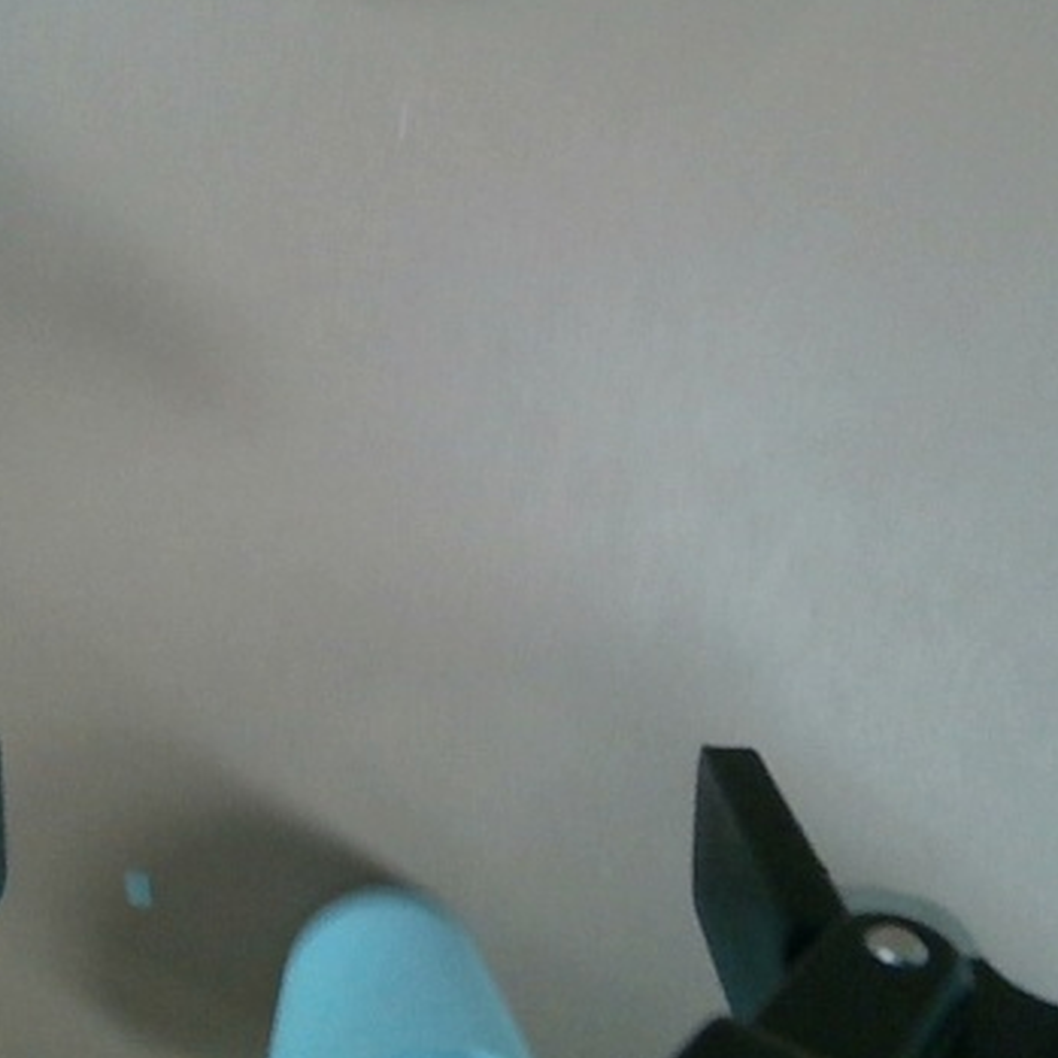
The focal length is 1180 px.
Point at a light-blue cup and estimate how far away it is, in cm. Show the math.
Location: (392, 995)
Endpoints: (283, 983), (495, 983)
Size in the image = 495 - 283 = 212 px
Actual size ≈ 5.6 cm
Depth = focal length × actual size / size in the image = 1180 × 5.6 / 212 = 31.2 cm
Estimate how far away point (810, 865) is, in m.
0.121
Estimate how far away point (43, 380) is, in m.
0.307
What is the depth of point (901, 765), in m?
0.356
